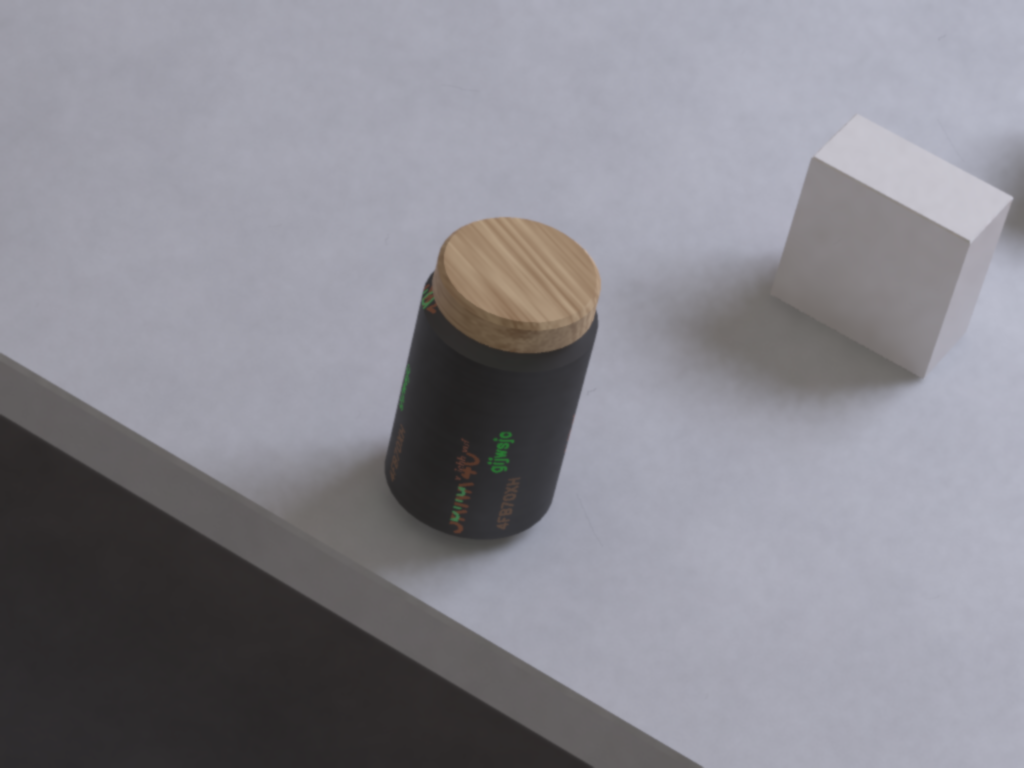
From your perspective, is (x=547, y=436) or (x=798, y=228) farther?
(x=798, y=228)

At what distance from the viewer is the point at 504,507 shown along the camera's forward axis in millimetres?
1494

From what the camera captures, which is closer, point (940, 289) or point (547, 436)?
point (547, 436)

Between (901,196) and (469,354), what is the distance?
225 mm

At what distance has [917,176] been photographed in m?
1.59

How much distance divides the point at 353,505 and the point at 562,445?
8.3cm

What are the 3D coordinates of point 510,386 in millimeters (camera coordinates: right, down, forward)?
(-1, 1, 1450)

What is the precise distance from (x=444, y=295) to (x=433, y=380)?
0.116 ft

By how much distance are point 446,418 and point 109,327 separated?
162mm

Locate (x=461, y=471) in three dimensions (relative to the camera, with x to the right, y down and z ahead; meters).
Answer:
(-0.018, 0.032, 1.480)

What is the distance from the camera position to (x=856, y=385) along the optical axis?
5.288 ft

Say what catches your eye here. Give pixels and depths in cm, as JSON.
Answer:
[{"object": "jar", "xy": [493, 378], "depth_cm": 144.8}]

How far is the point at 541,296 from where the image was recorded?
4.745 feet

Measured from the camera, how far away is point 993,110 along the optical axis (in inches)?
69.15

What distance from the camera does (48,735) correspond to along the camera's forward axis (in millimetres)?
2260

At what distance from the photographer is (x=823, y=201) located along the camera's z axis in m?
1.60

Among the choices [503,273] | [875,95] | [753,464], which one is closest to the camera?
[503,273]

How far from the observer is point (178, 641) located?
7.640 ft
